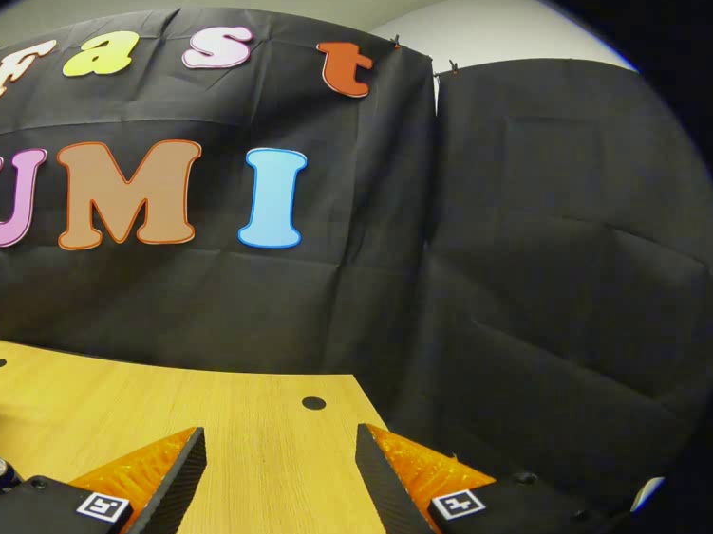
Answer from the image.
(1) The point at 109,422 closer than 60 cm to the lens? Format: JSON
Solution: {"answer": true}
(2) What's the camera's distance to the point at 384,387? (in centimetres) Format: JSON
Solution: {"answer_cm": 88.7}
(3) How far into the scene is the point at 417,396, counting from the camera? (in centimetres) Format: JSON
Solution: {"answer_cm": 81.6}
